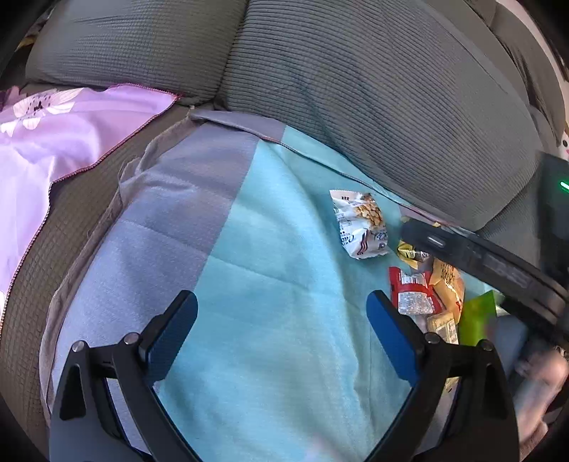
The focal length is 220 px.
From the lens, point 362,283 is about 21.6 cm away.
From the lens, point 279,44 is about 20.4 cm away.
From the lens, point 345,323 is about 17.8 cm away.
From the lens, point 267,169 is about 24.4 cm away.
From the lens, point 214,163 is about 23.1 cm away.
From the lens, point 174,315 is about 8.2 cm away.
